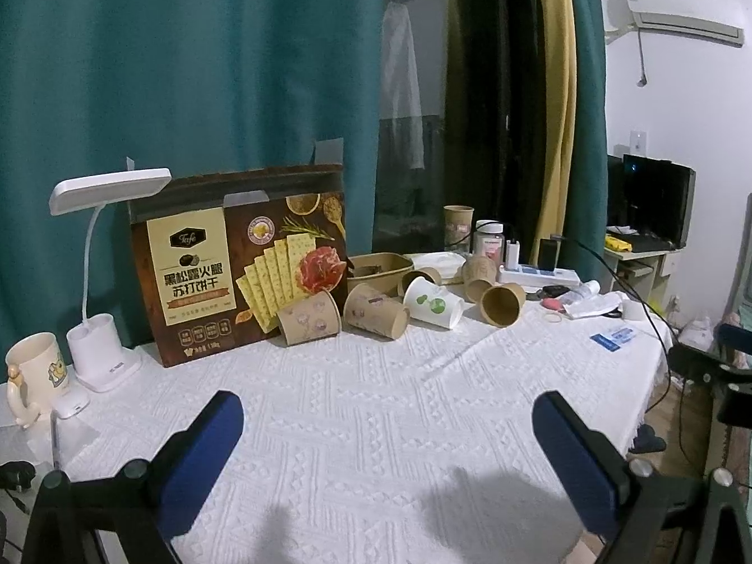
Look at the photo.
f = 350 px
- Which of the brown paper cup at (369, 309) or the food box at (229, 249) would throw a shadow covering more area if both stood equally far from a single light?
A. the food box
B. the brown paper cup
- A. the food box
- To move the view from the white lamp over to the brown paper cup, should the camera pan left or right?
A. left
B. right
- B. right
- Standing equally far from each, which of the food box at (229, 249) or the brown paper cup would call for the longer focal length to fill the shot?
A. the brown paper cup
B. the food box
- A. the brown paper cup
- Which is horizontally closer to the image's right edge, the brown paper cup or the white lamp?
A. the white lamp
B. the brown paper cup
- B. the brown paper cup
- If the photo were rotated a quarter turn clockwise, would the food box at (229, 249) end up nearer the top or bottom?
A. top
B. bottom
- A. top
